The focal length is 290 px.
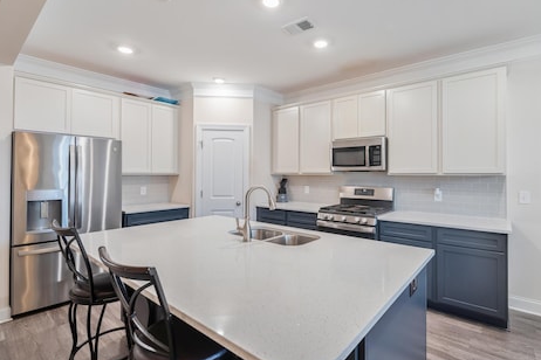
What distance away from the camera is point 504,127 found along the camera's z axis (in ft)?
8.26

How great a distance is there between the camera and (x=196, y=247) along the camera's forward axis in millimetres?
1928

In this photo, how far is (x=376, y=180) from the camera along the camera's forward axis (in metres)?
3.72

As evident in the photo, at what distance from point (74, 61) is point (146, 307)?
298cm

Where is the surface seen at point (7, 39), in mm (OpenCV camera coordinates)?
(-1989, -1087, 2432)

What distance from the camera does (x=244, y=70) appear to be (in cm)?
368

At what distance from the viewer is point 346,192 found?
3.90 metres

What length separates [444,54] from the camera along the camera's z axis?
2905mm

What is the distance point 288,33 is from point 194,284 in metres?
2.30

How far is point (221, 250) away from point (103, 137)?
8.85 feet

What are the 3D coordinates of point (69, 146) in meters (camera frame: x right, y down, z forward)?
(-2.01, -0.35, 3.19)

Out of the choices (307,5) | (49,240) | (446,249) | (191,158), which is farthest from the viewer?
(191,158)

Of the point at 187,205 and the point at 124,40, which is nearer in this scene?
the point at 124,40

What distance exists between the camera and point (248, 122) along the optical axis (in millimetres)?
4296

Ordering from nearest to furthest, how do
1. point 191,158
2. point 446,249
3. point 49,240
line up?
point 446,249
point 49,240
point 191,158

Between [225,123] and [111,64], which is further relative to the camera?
[225,123]

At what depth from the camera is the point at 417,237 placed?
9.19ft

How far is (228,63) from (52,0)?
63.6 inches

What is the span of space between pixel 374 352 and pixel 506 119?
8.66 ft

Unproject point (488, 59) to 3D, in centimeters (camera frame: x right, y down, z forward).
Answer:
(224, -124, 273)

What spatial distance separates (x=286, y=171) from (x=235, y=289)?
3.27 meters

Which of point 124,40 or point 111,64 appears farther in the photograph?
point 111,64

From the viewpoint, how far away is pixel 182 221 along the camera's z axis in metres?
2.87
